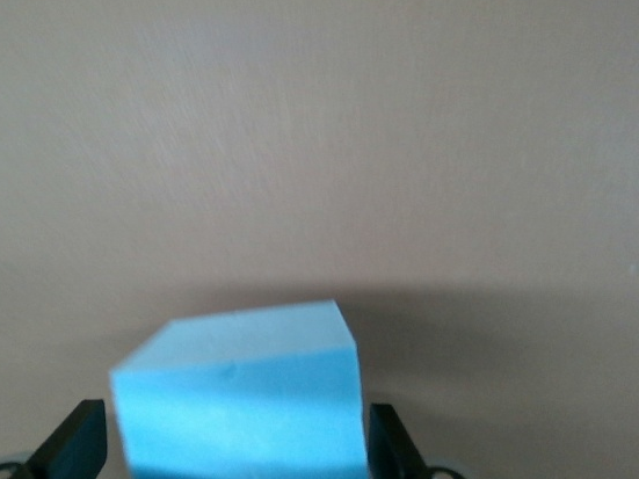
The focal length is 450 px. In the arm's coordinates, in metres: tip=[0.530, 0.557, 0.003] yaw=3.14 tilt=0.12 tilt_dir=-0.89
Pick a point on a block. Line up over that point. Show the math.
Block: at (240, 404)
Where the gripper would land: (241, 412)
Offset right in the picture ~ 0.007 m
Offset up in the picture ~ 0.024 m
Picture right, in the arm's axes = (cos(yaw), sin(yaw)) = (cos(3.14), sin(3.14)) = (-1.000, 0.002)
Picture up, in the arm's axes = (-sin(yaw), cos(yaw)) = (-0.002, -1.000)
Move = offset right * picture right + offset up * picture up = 0.007 * (-1.000, 0.002) + 0.024 * (-0.002, -1.000) = (-0.007, -0.024) m
Target = tip + move = (0.530, 0.557) + (-0.007, -0.024) = (0.523, 0.533) m
Length of the move = sqrt((-0.007)**2 + (-0.024)**2) = 0.025 m
Already lined up (within 0.02 m)? 0.025 >= 0.02, so no
